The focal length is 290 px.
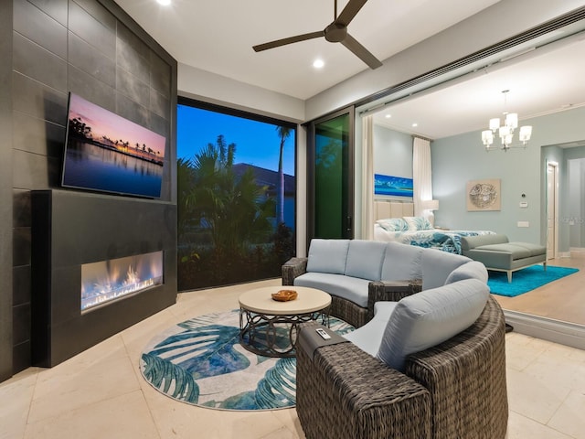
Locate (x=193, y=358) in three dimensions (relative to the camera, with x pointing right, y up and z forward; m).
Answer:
(-0.78, -1.10, 2.29)

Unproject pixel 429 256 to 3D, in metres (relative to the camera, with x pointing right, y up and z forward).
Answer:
(1.14, -0.31, 2.41)

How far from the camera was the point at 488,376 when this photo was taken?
3.63 ft

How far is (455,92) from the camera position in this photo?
4.71 m

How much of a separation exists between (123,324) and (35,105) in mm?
2057

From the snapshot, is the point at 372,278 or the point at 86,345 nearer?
the point at 86,345

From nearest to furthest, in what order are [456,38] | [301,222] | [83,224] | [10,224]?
[10,224] → [83,224] → [456,38] → [301,222]

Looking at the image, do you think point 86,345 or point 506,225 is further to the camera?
point 506,225

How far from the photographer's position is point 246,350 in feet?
7.93

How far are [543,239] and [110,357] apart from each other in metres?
6.25

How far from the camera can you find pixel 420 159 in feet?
23.0

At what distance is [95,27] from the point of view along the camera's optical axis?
269 cm

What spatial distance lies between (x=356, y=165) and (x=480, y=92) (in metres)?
2.43

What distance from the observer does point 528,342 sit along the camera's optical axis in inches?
104

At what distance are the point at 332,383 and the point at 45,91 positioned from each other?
2921 millimetres

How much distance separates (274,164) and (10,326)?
3.95 meters

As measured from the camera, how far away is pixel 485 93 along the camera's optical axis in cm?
471

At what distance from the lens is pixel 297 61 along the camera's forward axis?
153 inches

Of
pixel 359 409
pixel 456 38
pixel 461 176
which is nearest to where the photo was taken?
pixel 359 409

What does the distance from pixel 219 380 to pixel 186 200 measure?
284 centimetres

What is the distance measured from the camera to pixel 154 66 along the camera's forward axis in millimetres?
3475

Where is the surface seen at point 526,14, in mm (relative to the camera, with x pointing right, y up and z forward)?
(2014, 1763, 2484)

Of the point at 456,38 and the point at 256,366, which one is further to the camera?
the point at 456,38
